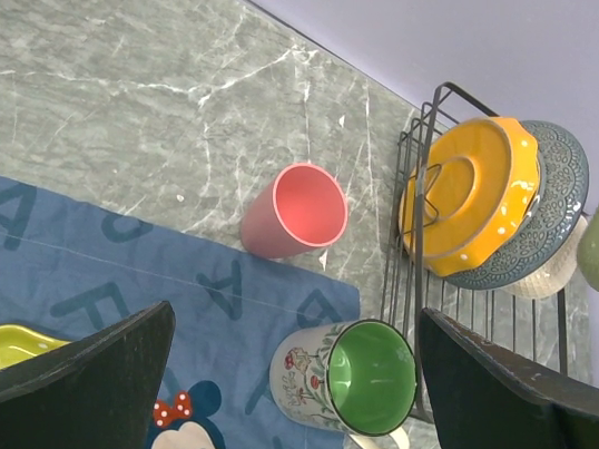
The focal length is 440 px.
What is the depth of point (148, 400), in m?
0.129
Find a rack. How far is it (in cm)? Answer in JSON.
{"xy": [527, 319], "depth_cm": 71.3}
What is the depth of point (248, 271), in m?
0.458
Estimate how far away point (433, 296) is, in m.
0.605
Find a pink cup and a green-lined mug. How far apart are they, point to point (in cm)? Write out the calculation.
Pink cup: pixel (296, 216), depth ~ 45.4 cm
Green-lined mug: pixel (343, 377), depth ~ 47.1 cm
Difference in the image plane ~ 17.8 cm
Depth difference = 47.1 - 45.4 = 1.7 cm
Total distance = sqrt(difference in the image plane**2 + depth difference**2) = sqrt(17.8**2 + 1.7**2) = 17.9 cm
